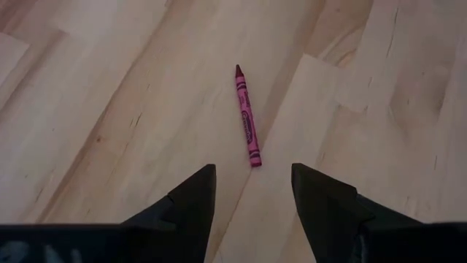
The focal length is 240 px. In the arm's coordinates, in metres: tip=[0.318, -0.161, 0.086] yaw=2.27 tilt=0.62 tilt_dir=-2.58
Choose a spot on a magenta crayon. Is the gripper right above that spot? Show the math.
Magenta crayon: at (246, 115)
Where the gripper would land: (237, 185)
Error right in the picture: about 0.007 m
Error up in the picture: about 0.058 m
Picture right, in the arm's axes = (cos(yaw), sin(yaw)) = (cos(2.27), sin(2.27)) = (-0.644, 0.765)
Picture up, in the arm's axes = (-sin(yaw), cos(yaw)) = (-0.765, -0.644)
Move = error right * picture right + error up * picture up = 0.007 * (-0.644, 0.765) + 0.058 * (-0.765, -0.644) = (-0.049, -0.032) m
New position = tip + move = (0.318, -0.161) + (-0.049, -0.032) = (0.269, -0.193) m
Distance to move = sqrt((-0.049)^2 + (-0.032)^2) = 0.059 m
Lined up (within 0.02 m)? 0.059 >= 0.02, so no
